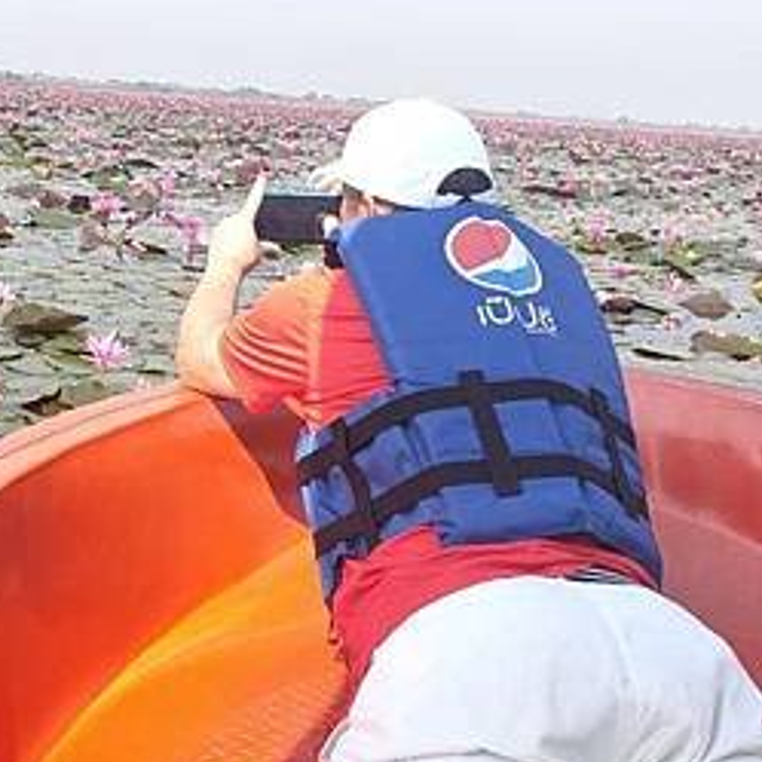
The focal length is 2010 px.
Q: Estimate how far from the lens the blue life jacket is. In m, please. Leave out the unit.
A: 2.42
Q: Looking at the blue life jacket, how wide is it (m)? Leave out the unit.
A: 0.41
